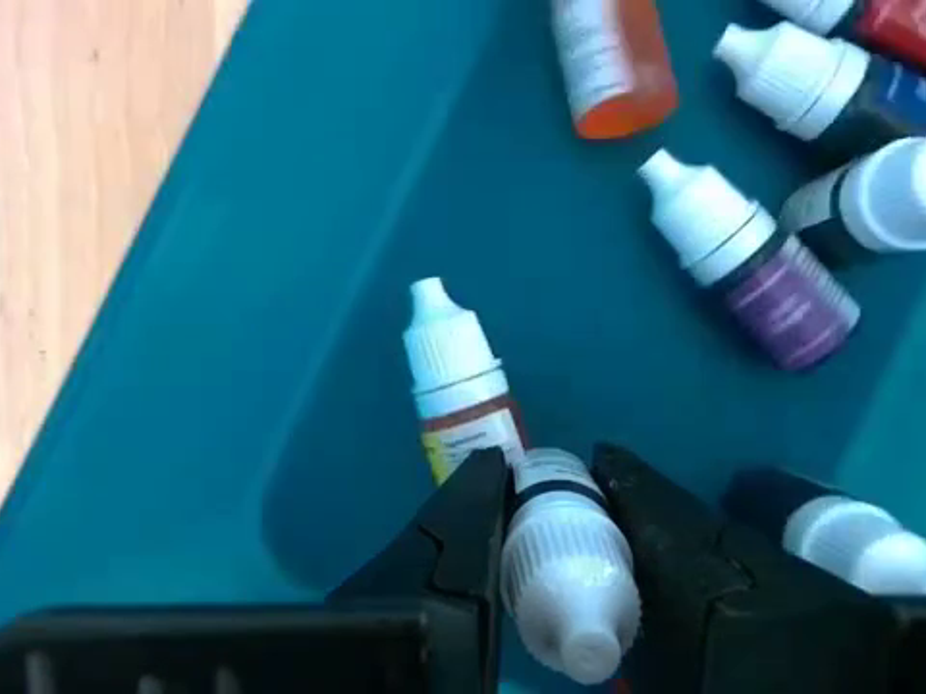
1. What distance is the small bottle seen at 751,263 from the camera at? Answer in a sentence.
Measured from the camera, the small bottle seen at 751,263 is 12 cm away.
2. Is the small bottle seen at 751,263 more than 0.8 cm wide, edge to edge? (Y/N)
Y
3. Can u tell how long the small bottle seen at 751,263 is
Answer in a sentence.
The real-world length of the small bottle seen at 751,263 comes to approximately 5 cm.
